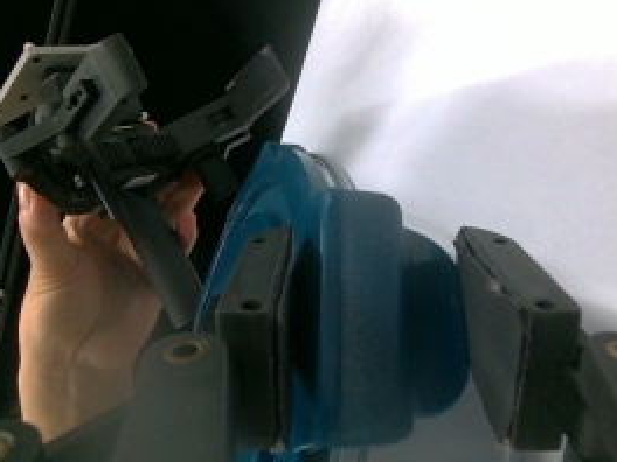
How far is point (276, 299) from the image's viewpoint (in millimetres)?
73

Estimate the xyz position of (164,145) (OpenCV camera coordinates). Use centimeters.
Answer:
(-8.0, -4.7, 28.7)

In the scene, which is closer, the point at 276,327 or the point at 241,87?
the point at 276,327

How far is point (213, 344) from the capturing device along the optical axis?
0.068 metres

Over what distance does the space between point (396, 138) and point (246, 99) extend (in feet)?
0.309

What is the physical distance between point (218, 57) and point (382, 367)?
1246mm

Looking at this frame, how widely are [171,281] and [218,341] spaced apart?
0.647ft

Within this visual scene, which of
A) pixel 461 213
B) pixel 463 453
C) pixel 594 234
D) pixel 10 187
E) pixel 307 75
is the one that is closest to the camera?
pixel 594 234

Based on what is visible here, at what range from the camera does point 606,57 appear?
0.127 meters

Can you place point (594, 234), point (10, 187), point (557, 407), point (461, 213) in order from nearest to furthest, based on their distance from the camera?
point (557, 407), point (594, 234), point (461, 213), point (10, 187)

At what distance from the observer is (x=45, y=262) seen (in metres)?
0.263

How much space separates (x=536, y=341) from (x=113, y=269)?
0.895 feet

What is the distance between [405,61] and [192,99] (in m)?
1.036

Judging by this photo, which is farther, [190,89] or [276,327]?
[190,89]

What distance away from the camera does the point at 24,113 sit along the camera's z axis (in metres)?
0.304

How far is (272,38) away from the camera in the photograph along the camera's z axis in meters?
1.247

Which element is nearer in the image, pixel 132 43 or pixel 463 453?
pixel 463 453

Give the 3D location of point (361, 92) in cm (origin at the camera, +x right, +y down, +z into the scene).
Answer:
(3.1, -8.1, 29.5)

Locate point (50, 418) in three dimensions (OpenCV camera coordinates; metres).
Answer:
(-0.146, 0.107, 0.292)

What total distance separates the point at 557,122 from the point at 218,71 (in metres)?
1.172

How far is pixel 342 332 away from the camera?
0.074 meters

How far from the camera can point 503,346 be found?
0.075 meters

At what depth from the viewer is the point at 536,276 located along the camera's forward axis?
0.077 m
